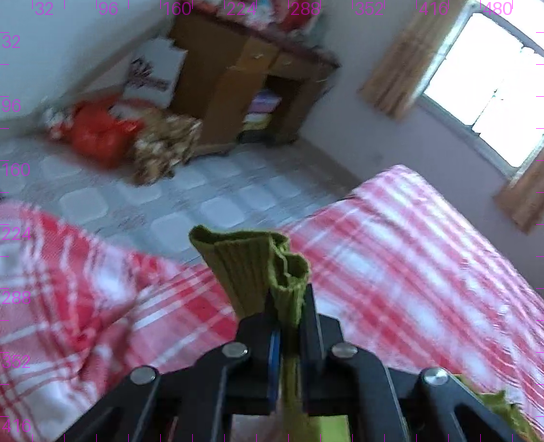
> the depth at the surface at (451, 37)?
146 centimeters
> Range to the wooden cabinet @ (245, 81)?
137 centimeters
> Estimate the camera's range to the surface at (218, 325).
28 centimeters
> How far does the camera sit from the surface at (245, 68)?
130 centimeters
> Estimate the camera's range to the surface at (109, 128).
113 centimeters
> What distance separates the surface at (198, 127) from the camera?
134 centimeters
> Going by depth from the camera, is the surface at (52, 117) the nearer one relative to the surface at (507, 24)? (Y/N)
Y
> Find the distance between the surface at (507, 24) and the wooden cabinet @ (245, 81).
195 centimeters
